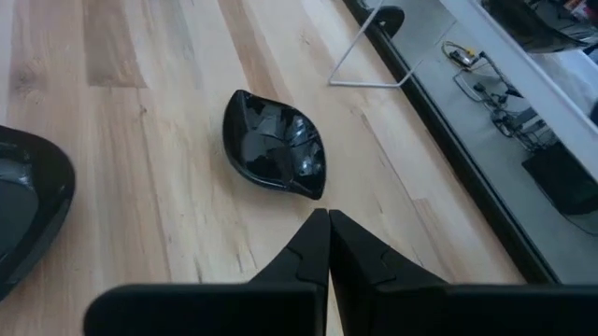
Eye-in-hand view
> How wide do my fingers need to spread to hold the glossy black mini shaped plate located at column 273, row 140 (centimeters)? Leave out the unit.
8.2
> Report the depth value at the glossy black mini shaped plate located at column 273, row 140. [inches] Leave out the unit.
9.6
